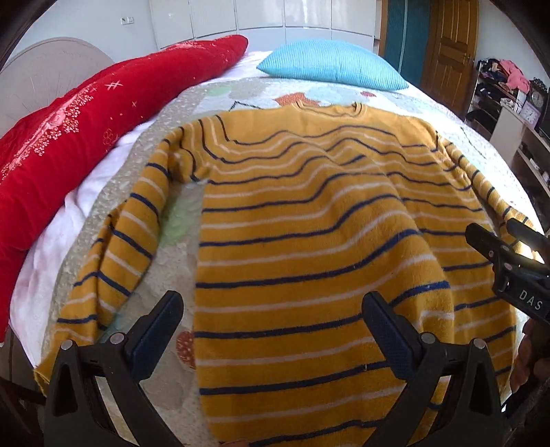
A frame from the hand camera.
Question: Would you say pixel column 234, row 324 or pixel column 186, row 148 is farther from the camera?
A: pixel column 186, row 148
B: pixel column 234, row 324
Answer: A

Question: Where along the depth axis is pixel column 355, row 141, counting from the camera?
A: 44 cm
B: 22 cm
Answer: B

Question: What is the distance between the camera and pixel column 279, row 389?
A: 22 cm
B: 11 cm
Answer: B

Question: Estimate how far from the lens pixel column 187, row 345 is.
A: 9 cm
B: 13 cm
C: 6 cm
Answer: B

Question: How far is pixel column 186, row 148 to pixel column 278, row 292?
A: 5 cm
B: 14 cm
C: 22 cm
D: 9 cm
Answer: C

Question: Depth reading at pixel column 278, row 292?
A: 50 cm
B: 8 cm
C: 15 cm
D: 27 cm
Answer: C

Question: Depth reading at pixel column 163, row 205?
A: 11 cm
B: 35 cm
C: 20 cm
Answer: C

